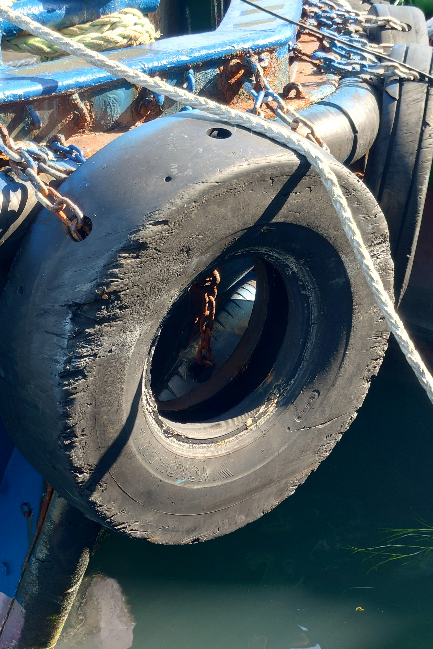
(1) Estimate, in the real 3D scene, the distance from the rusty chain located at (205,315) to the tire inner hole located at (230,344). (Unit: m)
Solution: 0.28 m
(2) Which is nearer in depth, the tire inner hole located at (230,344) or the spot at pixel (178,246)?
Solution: the spot at pixel (178,246)
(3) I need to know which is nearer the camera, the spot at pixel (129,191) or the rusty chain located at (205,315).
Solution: the spot at pixel (129,191)
